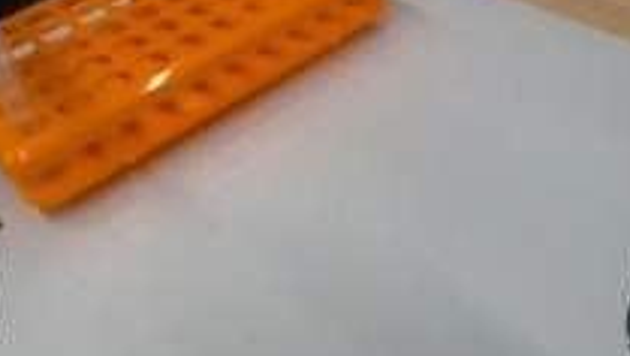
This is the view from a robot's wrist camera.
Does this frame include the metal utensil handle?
Nope

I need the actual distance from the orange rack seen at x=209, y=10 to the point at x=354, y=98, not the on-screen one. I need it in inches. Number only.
3.6

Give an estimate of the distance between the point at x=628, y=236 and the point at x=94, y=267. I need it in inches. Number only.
8.9

